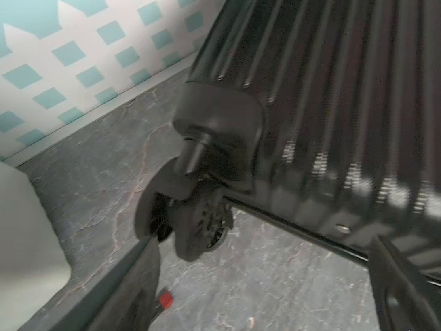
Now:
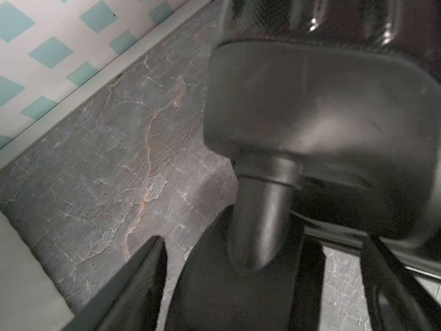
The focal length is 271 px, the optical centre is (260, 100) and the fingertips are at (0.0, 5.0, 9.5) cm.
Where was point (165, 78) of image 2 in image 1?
[166, 105]
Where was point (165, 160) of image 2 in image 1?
[155, 163]
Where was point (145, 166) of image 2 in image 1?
[140, 165]
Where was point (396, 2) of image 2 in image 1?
[250, 73]
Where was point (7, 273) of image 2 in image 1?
[32, 221]
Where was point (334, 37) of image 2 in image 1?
[226, 84]
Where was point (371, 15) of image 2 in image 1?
[239, 77]
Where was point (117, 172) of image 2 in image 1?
[119, 167]
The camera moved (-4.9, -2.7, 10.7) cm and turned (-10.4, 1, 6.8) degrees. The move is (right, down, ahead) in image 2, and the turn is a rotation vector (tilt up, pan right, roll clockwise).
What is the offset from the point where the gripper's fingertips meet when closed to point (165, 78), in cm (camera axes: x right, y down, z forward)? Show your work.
Match in image 1: (166, 105)
Lens distortion: small, but non-square pixels can throw off triangulation
Depth ≈ 31.0 cm
Right of the camera ≈ -10.9 cm
Down from the camera ≈ -2.3 cm
Offset = (right, down, depth) − fingertips = (-10.9, -2.3, 31.0) − (0.0, 5.0, 9.5) = (-10.9, -7.3, 21.5) cm
Between the fingers? no
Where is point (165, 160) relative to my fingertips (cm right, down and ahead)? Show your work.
Match in image 1: (155, 163)
Lens distortion: small
Without the rotation = (155, 163) rotated by (10.4, -1, -6.8) degrees = (158, 125)
Shift in y = 125 − 160 = -35 px
Pixels from centre = 125 − 100 = 25 px
Depth = (focal length × move down − pixels from centre × move ahead) / shift = (271 × (-2.7) − 25 × 10.7) / (-35) = (-731.7 − 267.5) / (-35) = -999.2 / (-35) = 28.5 cm
Right of the camera ≈ -10.0 cm
Down from the camera ≈ 5.9 cm
Offset = (right, down, depth) − fingertips = (-10.0, 5.9, 28.5) − (0.0, 5.0, 9.5) = (-10.0, 0.9, 19.0) cm
Between the fingers? no
